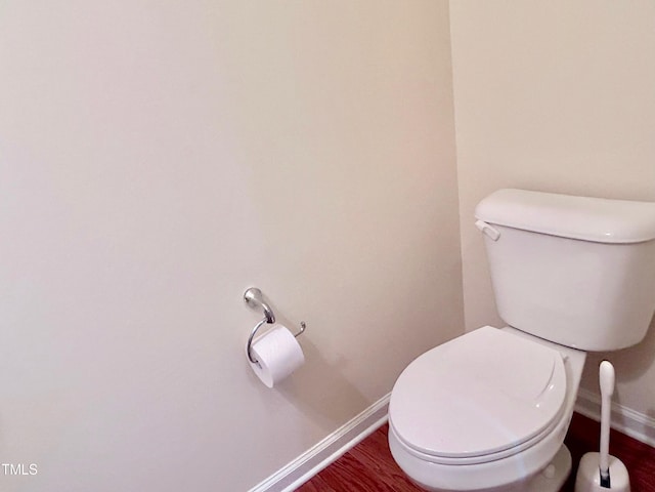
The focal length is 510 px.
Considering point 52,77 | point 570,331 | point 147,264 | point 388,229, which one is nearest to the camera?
point 52,77

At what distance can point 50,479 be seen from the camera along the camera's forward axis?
3.51ft

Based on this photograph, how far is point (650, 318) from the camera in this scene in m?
1.28

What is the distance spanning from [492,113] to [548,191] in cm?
28

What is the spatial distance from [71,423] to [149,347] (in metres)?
0.22

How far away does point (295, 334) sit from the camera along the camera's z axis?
139cm

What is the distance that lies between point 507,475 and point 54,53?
3.88 feet

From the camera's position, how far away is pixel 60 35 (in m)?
0.92

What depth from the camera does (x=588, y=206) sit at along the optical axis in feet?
4.10

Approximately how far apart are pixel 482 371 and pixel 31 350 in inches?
38.6

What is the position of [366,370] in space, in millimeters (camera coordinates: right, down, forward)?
(126, 397, 1617)

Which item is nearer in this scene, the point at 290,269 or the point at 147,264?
the point at 147,264

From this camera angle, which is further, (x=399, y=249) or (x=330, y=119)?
(x=399, y=249)

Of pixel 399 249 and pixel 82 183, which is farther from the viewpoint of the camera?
pixel 399 249

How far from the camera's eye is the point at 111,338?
3.57 ft

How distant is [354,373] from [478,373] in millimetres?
478

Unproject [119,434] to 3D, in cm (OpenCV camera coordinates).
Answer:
(-47, 42, 114)

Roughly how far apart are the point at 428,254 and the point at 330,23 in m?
0.78

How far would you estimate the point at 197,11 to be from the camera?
106 cm

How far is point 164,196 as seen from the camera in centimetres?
109

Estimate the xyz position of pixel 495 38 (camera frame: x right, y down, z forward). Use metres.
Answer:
(0.47, -0.58, 1.41)

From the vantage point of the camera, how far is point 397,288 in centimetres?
162

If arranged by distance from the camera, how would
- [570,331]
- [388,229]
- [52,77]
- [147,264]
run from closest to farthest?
[52,77], [147,264], [570,331], [388,229]
